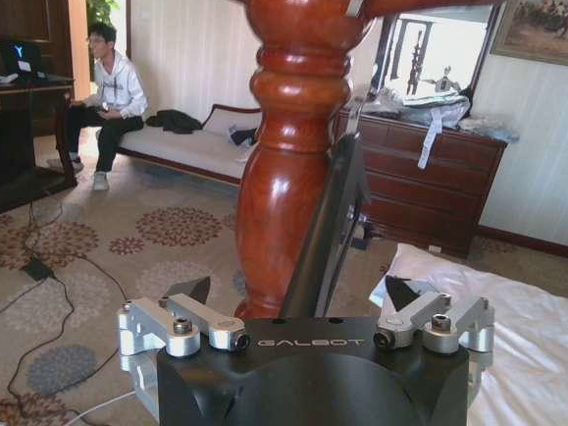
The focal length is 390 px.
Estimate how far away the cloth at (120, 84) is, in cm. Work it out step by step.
True span ≈ 40.5 cm
Edges: (113, 107), (128, 60)
Apparent span = √((128 - 113)² + (107 - 60)²) = 49 px
Depth = focal length × true span / apparent span = 390 × 40.5 / 49 = 322.3 cm
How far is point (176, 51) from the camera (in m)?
3.624
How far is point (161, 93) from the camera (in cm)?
382.1
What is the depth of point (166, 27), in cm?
358.1
